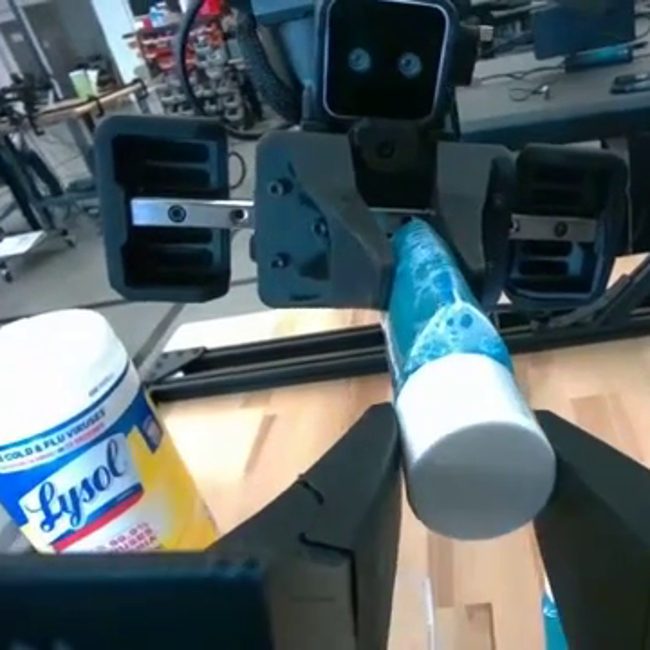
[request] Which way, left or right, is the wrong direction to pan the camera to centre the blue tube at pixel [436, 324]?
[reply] left
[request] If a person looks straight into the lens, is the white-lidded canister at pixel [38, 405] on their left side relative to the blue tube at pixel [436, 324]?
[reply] no
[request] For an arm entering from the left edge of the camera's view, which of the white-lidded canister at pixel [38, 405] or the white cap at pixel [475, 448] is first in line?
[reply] the white-lidded canister
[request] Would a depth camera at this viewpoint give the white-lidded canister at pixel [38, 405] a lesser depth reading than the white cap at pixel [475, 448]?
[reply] no
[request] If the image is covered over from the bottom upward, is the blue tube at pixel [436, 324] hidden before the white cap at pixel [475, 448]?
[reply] no
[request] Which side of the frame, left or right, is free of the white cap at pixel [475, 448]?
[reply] left
